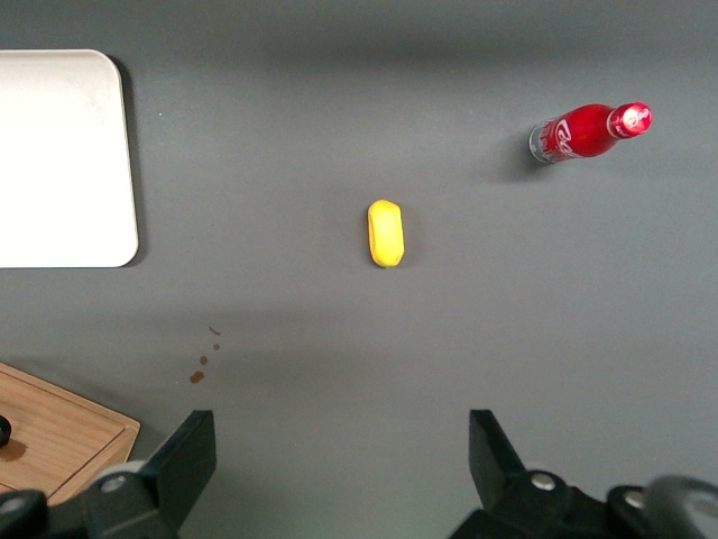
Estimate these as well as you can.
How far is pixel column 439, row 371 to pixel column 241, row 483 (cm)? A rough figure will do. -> about 33 centimeters
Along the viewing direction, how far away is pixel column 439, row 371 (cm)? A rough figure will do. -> about 59 centimeters
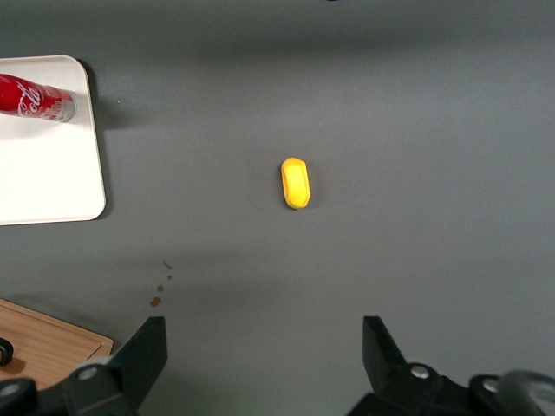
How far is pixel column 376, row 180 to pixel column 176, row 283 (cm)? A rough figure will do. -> about 39 centimeters
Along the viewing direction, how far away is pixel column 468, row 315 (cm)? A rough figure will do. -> about 61 centimeters
